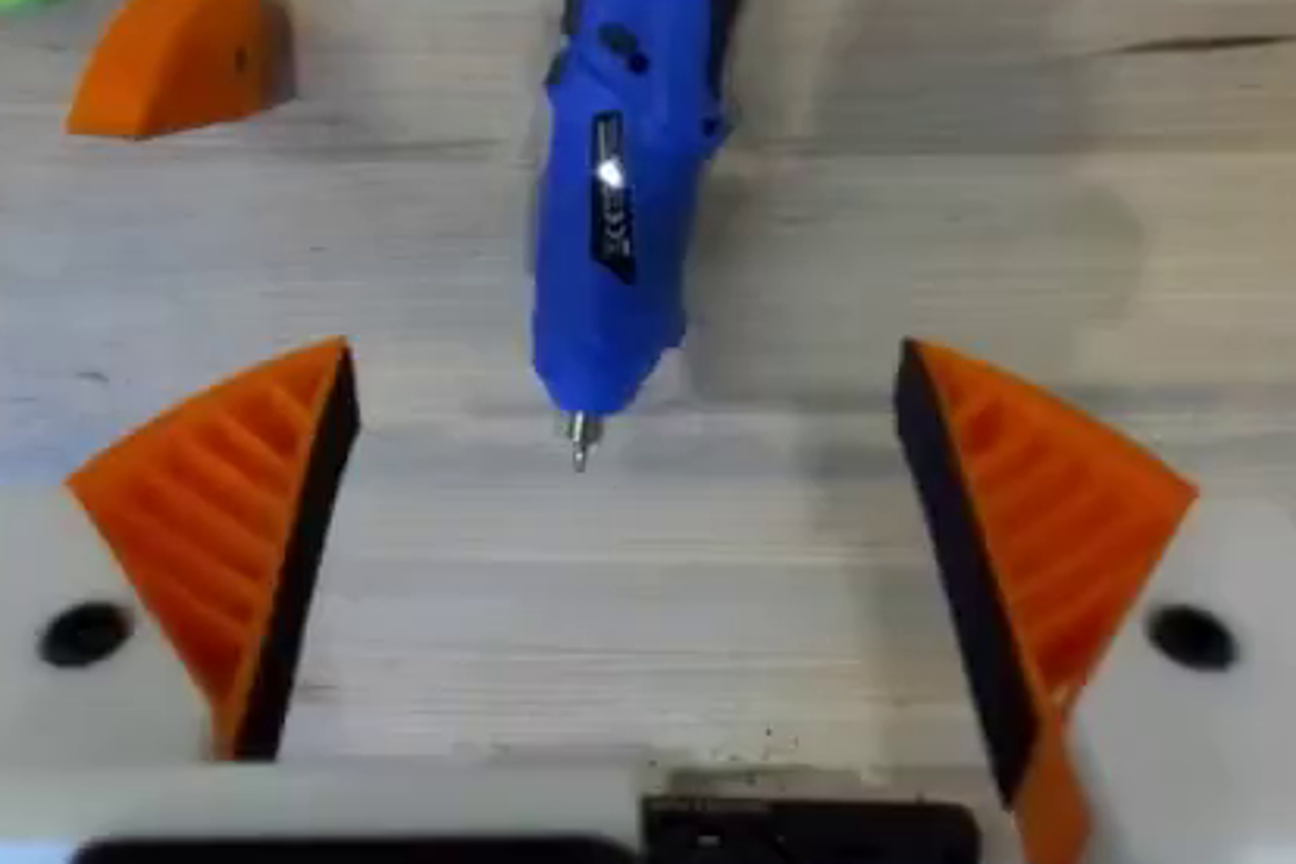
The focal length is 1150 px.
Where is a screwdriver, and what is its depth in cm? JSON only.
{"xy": [627, 129], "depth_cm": 33.3}
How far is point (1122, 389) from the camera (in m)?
0.386
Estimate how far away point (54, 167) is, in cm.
39.0
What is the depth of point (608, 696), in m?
0.431
